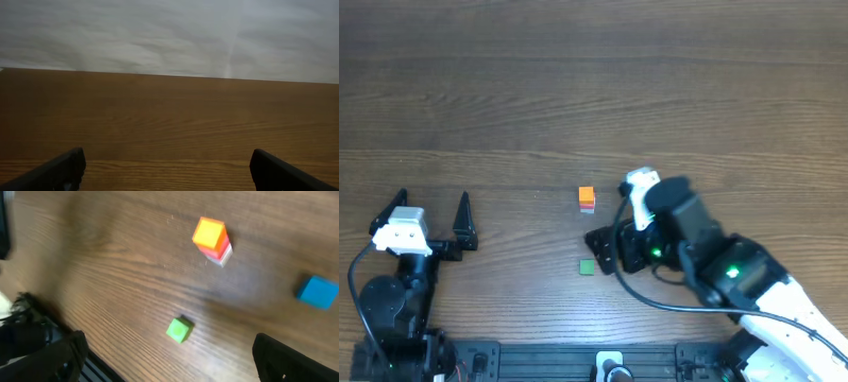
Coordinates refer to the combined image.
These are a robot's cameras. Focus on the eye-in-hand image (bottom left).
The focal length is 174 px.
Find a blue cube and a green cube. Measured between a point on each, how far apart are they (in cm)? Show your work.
Blue cube: pixel (316, 291), depth ≈ 18.0 cm
Green cube: pixel (179, 329), depth ≈ 23.6 cm
Difference in the image plane ≈ 15.0 cm
Depth difference = 23.6 − 18.0 = 5.6 cm
Total distance = √(difference in the image plane² + depth difference²) = √(15.0² + 5.6²) = 16.0 cm
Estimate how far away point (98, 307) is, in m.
0.34
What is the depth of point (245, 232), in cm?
24.0
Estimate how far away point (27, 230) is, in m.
0.46
